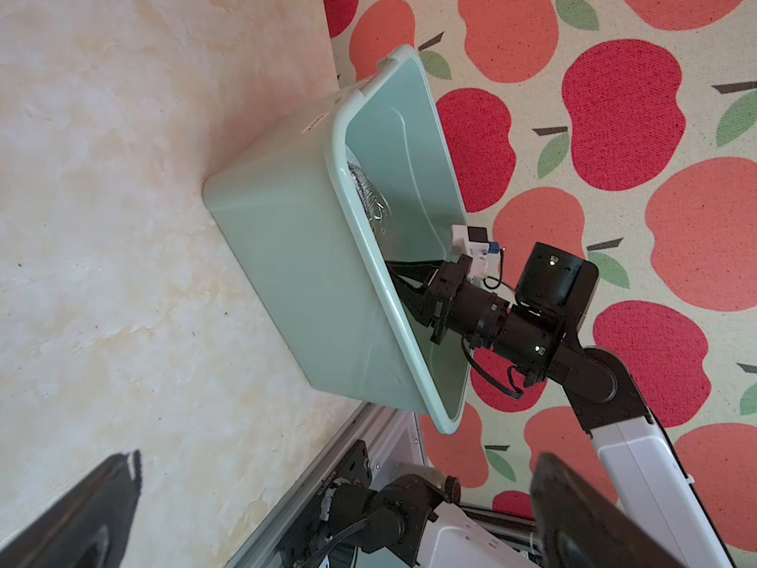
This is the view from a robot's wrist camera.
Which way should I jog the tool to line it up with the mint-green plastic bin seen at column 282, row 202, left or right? left
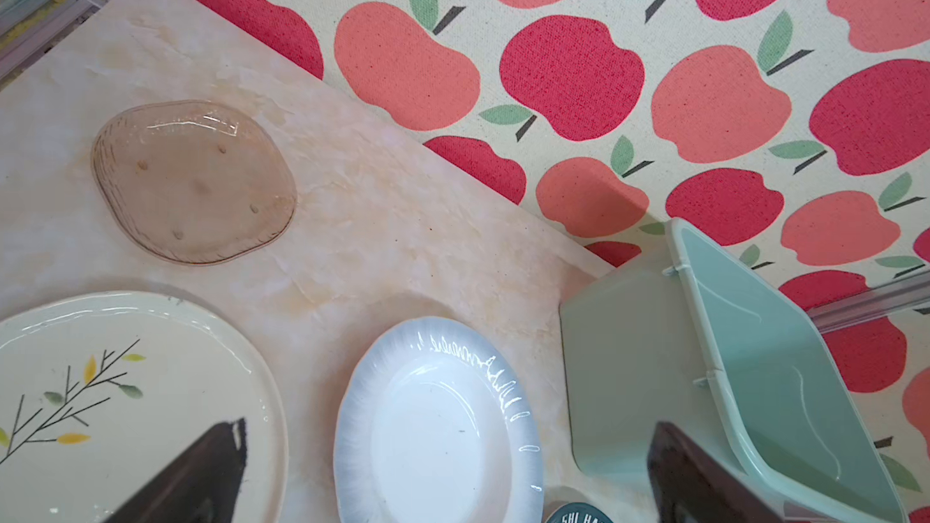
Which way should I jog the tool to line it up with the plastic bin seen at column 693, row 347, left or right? right
